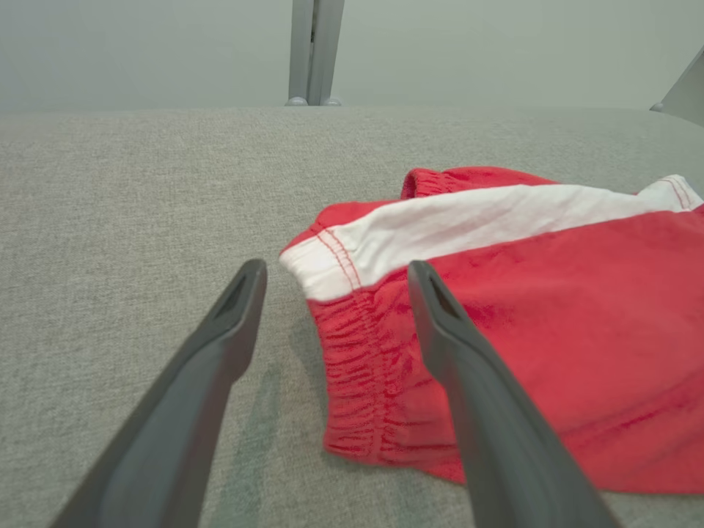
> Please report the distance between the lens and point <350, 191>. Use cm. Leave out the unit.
22.7
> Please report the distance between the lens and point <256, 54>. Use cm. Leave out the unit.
51.7
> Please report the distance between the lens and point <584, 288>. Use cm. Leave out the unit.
16.5
